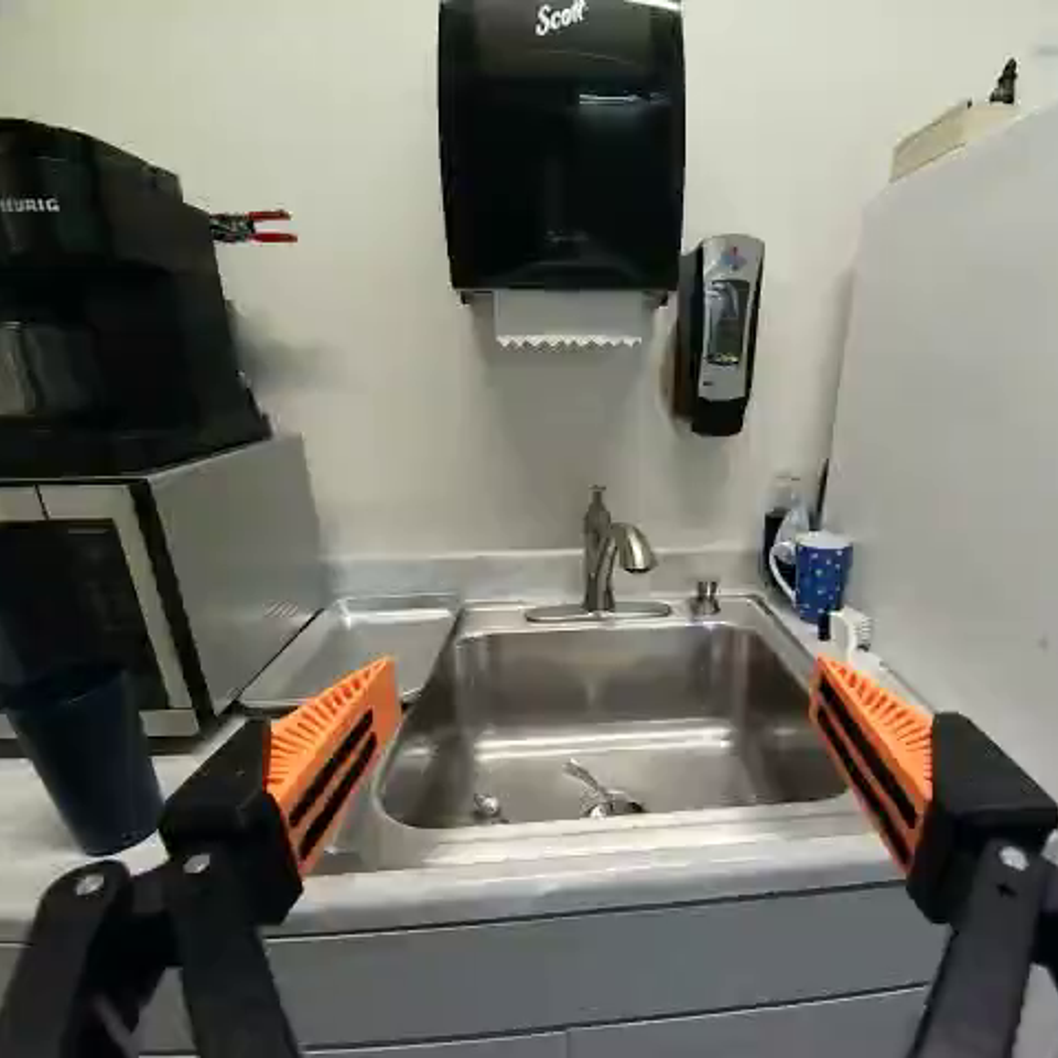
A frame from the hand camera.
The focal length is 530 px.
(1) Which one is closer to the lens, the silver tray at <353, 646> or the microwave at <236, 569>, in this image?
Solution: The microwave
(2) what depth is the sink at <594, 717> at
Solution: 92.6 centimetres
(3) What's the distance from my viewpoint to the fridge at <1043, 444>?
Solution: 50.7 centimetres
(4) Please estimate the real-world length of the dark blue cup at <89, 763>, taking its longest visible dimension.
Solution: 17.1 centimetres
